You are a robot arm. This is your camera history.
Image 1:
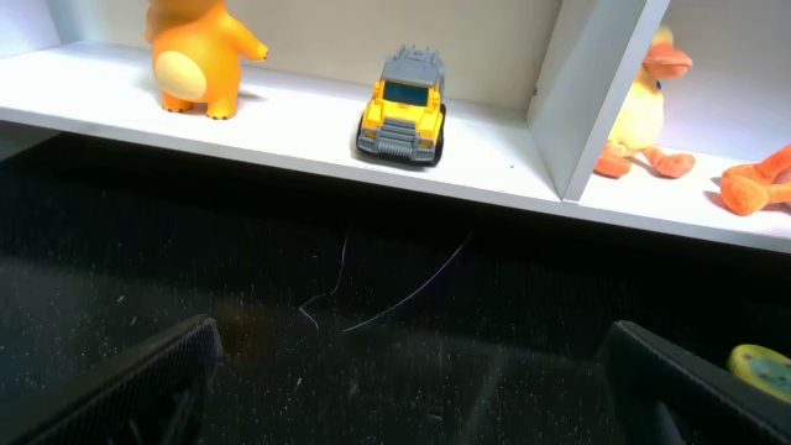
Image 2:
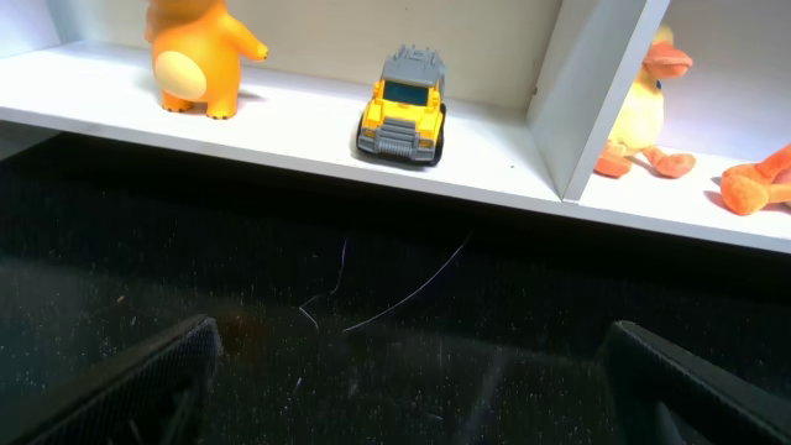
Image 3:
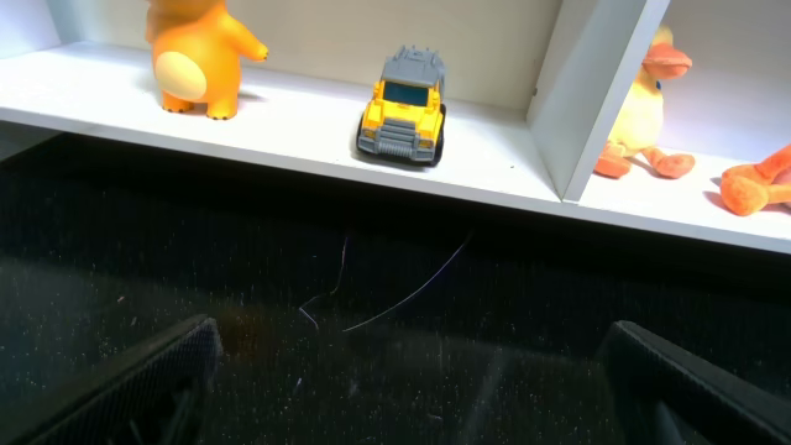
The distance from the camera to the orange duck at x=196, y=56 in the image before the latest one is 11.6 inches.
